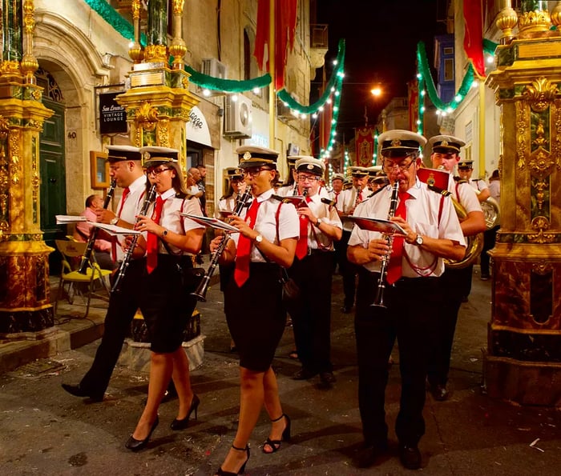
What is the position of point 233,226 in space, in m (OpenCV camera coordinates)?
(-0.30, -0.08, 3.21)

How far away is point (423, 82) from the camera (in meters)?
18.4

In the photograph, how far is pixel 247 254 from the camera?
3338 mm

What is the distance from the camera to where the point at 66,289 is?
26.6 feet

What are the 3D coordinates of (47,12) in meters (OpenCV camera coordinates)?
(-3.98, -3.86, 8.61)

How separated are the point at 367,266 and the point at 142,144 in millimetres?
3275

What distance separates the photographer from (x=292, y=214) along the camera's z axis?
3.48 m

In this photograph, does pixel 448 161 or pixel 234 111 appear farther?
pixel 234 111

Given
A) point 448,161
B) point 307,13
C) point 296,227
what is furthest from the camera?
point 307,13

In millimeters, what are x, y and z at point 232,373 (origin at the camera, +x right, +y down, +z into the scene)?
(-523, 1486, 5527)

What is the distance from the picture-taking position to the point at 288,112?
23.3 m

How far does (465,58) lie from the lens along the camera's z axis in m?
18.9

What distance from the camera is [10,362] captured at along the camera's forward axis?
557cm

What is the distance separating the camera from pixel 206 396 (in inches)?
191

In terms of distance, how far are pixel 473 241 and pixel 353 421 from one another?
2.07m

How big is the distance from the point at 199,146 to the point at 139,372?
1015cm

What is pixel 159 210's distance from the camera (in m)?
4.00

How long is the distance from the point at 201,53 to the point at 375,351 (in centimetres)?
1325

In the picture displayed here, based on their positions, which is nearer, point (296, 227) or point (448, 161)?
point (296, 227)

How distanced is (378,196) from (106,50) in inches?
340

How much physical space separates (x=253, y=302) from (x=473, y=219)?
220 centimetres

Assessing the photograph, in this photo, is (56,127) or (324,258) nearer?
(324,258)

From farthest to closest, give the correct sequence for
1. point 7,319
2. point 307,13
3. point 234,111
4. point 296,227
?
1. point 307,13
2. point 234,111
3. point 7,319
4. point 296,227
